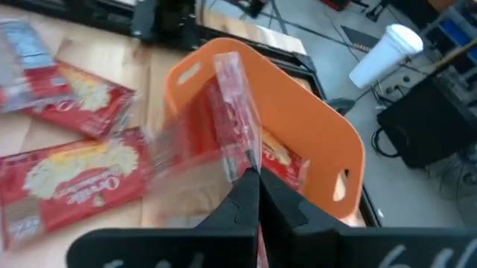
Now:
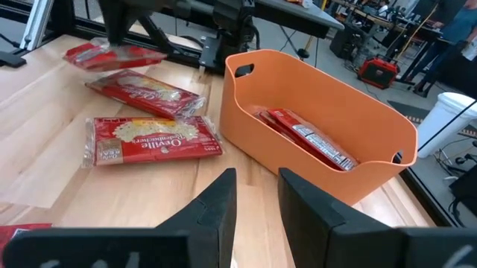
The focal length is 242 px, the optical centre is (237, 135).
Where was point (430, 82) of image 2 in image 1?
[383, 5]
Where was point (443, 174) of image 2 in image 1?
[374, 103]
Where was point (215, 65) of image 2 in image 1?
[154, 35]
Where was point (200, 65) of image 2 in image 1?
[134, 37]
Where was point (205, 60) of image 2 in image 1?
[140, 30]
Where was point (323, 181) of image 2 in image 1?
hidden
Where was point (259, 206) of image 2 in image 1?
hidden
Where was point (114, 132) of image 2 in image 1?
[25, 186]
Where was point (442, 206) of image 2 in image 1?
[370, 199]
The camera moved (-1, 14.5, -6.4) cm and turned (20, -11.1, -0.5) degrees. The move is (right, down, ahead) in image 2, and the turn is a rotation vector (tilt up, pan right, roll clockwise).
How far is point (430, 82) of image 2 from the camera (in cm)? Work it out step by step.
Match in image 1: (383, 5)
Lens distortion: small
With the camera's turn undone = (383, 5) rotated by (-20, 11.1, 0.5) degrees = (433, 91)
Disparity in y = 91 - 82 = 9 px, too small to triangulate
Depth by eye ~ 365.7 cm
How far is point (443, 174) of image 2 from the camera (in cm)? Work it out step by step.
Match in image 1: (374, 103)
Lens distortion: small
With the camera's turn undone = (374, 103) rotated by (-20, 11.1, 0.5) degrees = (448, 192)
Disparity in y = 192 - 174 = 18 px
Pixels from centre = 192 - 135 = 57 px
Depth = (focal length * move down - pixels from centre * move ahead) / disparity = (242 * 14.5 - 57 * (-6.4)) / 18 = (3509 - (-364.8)) / 18 = 3873.8 / 18 = 215.2 cm
